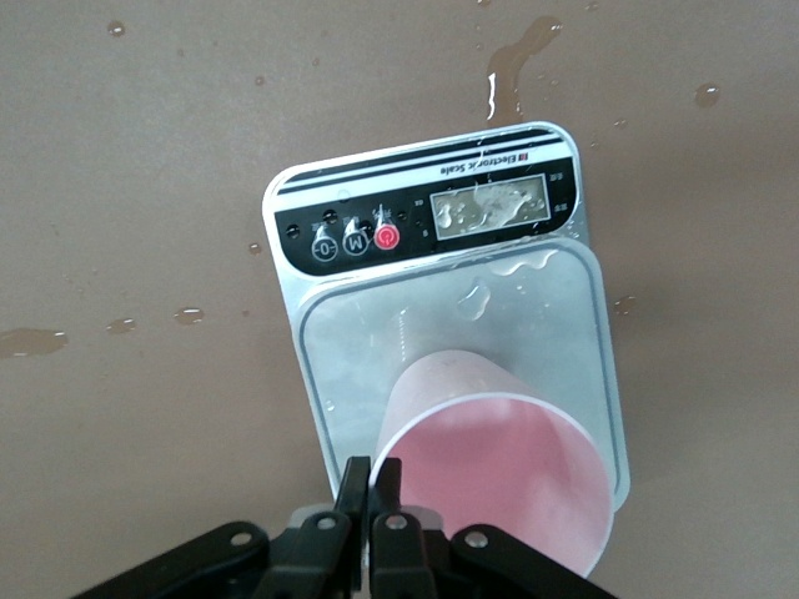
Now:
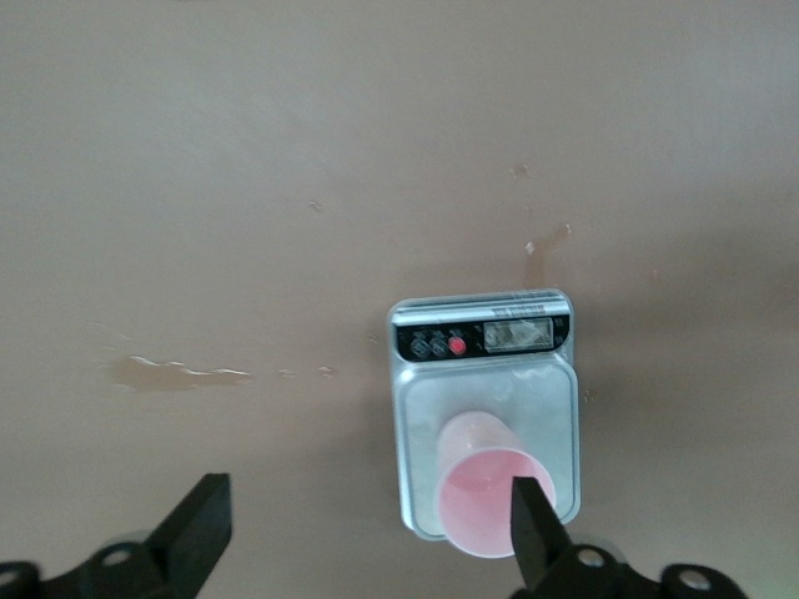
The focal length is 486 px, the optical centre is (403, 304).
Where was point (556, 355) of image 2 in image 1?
[558, 234]
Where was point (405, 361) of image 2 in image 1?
[301, 275]
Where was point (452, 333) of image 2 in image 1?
[377, 219]
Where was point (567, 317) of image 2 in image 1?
[570, 169]
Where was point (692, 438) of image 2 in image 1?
[793, 356]
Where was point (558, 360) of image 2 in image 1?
[564, 240]
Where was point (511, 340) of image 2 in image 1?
[479, 218]
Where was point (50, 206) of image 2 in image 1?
out of view
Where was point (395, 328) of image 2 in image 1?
[275, 220]
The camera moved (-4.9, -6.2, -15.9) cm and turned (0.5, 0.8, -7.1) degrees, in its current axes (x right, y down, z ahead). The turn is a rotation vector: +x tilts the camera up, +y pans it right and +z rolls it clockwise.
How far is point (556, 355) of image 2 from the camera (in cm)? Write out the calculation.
Match in image 1: (558, 234)
Lens distortion: small
Corrected for the turn = (558, 234) rotated by (-0.5, -0.8, 7.1) degrees = (558, 258)
Disparity in y = 258 - 355 = -97 px
Pixels from centre = 258 - 304 = -46 px
Depth = (focal length * move down - pixels from centre * move ahead) / disparity = (486 * (-6.2) - (-46) * (-15.9)) / (-97) = (-3013.2 - 731.4) / (-97) = -3744.6 / (-97) = 38.6 cm
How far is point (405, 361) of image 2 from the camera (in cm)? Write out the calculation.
Match in image 1: (301, 275)
Lens distortion: small
Corrected for the turn = (301, 275) rotated by (-0.5, -0.8, 7.1) degrees = (298, 266)
Disparity in x = 298 - 405 = -107 px
Pixels from centre = 298 - 403 = -105 px
Depth = (focal length * move right - pixels from centre * move ahead) / disparity = (486 * (-4.9) - (-105) * (-15.9)) / (-107) = (-2381.4 - 1669.5) / (-107) = -4050.9 / (-107) = 37.9 cm
